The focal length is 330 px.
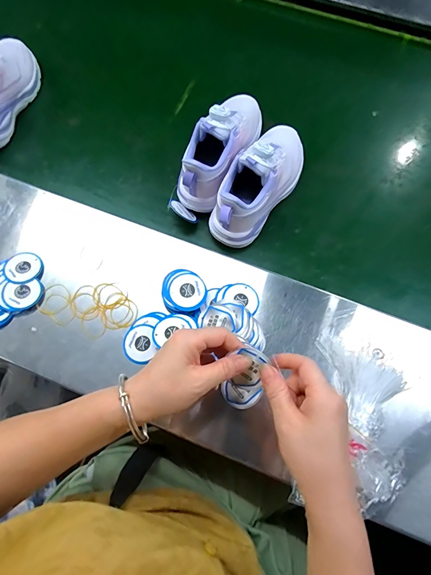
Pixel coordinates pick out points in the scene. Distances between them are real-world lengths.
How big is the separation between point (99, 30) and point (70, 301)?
55.9 cm

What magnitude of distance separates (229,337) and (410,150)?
0.475m

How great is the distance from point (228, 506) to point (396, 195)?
520 millimetres

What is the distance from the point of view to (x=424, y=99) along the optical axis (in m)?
0.581

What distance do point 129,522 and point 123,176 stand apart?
1.528 feet

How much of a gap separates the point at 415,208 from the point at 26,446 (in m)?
0.585

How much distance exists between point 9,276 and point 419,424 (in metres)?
0.551

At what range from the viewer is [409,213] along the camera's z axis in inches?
19.85

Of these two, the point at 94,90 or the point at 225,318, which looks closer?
the point at 225,318

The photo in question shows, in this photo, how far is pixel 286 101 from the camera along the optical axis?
1.934ft

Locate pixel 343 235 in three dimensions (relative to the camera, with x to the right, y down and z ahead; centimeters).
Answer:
(19.5, -7.9, 49.7)

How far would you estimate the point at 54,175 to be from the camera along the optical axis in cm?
53.5

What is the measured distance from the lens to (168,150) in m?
0.551

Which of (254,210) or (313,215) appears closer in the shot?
(254,210)

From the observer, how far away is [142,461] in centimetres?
43.4

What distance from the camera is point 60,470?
311 millimetres

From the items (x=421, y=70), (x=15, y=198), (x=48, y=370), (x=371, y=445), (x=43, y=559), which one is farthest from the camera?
(x=421, y=70)

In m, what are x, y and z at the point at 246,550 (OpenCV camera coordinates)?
(0.034, 0.294, 0.367)

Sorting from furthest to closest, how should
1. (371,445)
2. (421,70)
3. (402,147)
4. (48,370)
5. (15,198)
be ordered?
(421,70) → (402,147) → (15,198) → (48,370) → (371,445)

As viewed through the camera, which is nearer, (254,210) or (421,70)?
(254,210)

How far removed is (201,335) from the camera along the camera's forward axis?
0.307 metres

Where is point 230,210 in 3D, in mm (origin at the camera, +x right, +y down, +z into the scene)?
(19, -98, 415)

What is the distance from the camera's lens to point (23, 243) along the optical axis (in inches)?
18.27
